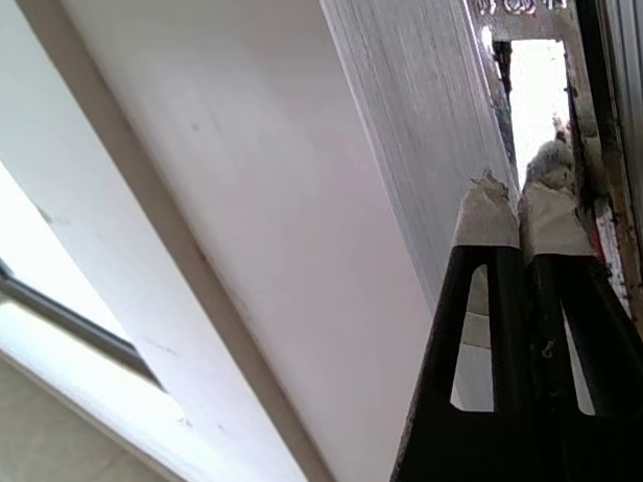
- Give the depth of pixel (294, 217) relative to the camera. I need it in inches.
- About 25.0 inches.
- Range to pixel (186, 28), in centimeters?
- About 55.1 centimeters.
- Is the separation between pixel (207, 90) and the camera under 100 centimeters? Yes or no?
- Yes.
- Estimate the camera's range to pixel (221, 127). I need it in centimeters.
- About 60.9 centimeters.
